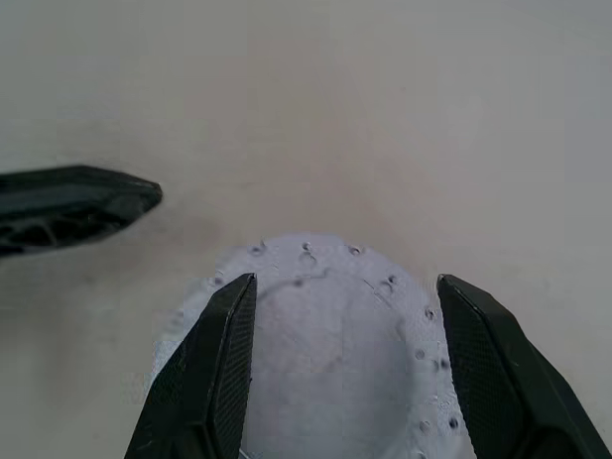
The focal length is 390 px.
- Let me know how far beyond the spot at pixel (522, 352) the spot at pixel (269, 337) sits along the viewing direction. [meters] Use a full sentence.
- Relative to the spot at pixel (522, 352), the spot at pixel (269, 337) is further back by 0.037 m.
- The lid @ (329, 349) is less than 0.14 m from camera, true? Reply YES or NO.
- YES
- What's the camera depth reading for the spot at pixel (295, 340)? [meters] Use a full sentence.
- The z-distance from the camera to the spot at pixel (295, 340) is 0.106 m.
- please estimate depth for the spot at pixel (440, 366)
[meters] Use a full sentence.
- The camera sees the spot at pixel (440, 366) at a depth of 0.103 m.
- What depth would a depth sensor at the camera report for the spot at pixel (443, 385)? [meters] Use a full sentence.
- Measured from the camera, the spot at pixel (443, 385) is 0.101 m away.
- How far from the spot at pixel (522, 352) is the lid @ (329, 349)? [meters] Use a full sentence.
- As the crow flies, the lid @ (329, 349) to the spot at pixel (522, 352) is 0.047 m.
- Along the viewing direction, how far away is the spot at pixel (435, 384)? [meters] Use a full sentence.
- The range from the camera to the spot at pixel (435, 384) is 0.101 m.
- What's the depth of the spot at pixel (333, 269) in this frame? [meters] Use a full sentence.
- Measured from the camera, the spot at pixel (333, 269) is 0.116 m away.
